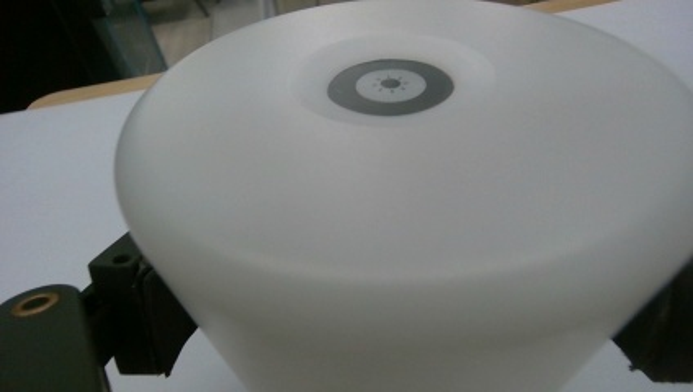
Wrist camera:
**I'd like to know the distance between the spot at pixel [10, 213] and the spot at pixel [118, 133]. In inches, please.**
4 in.

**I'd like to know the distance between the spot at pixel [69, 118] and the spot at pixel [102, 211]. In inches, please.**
6 in.

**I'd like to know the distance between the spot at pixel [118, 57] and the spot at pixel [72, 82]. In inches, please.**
8 in.

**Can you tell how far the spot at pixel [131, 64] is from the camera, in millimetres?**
1347 mm.

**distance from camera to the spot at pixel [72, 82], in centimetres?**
107 cm.

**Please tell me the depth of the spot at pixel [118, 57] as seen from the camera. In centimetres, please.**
123 cm.

